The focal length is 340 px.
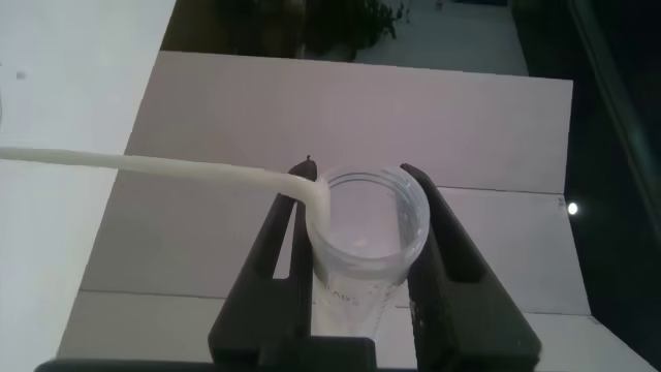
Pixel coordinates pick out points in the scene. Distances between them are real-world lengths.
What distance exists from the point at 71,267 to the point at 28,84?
0.459 feet

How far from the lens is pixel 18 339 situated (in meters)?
0.220

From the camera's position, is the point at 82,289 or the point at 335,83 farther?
the point at 335,83

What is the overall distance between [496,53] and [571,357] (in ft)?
11.275

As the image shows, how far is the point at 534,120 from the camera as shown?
1.208 meters

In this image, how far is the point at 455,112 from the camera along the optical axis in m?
1.187

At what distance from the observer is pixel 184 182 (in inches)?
42.64

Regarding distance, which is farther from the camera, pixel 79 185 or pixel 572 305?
pixel 572 305

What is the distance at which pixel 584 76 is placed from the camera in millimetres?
3041

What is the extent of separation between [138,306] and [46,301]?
0.775 metres

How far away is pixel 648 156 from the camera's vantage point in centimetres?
262.2

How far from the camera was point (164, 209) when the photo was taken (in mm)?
1043

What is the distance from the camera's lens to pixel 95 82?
0.283 meters

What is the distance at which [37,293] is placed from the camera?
23.4 cm

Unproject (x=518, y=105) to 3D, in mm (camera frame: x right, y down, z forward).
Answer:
(693, -304, 1207)

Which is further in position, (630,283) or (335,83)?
(630,283)

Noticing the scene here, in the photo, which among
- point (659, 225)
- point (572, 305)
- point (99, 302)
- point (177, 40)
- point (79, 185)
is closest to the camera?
point (79, 185)

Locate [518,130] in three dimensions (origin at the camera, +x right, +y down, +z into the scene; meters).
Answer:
(0.690, -0.213, 1.203)

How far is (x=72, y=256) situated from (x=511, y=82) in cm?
135.7

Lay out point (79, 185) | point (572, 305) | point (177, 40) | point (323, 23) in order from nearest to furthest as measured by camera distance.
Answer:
point (79, 185)
point (572, 305)
point (177, 40)
point (323, 23)

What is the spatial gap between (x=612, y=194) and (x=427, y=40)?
222.0 cm

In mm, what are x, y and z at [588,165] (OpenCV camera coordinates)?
(2349, -216, 2993)

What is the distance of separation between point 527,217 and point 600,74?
2.649m
